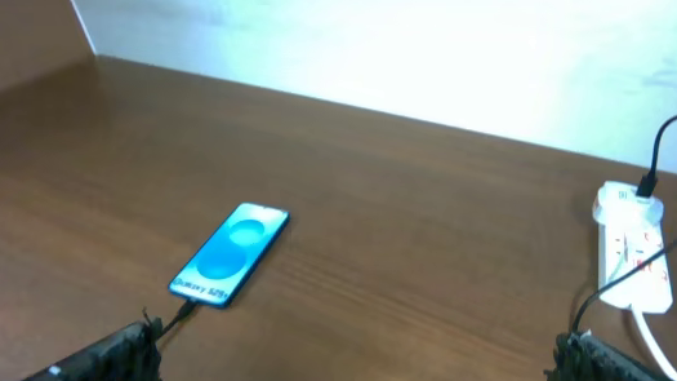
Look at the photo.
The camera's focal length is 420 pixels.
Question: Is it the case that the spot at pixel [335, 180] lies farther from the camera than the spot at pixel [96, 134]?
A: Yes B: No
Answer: B

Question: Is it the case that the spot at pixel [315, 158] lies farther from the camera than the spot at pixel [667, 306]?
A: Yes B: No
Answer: A

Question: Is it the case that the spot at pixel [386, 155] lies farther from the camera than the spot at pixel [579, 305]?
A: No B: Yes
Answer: B

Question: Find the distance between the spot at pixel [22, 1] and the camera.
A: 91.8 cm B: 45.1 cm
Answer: A

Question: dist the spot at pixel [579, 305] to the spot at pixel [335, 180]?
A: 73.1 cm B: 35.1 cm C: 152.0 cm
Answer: B

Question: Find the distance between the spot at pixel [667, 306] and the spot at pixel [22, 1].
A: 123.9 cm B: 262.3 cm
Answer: A

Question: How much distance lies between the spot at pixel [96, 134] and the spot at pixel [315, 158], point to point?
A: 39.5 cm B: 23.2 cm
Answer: A

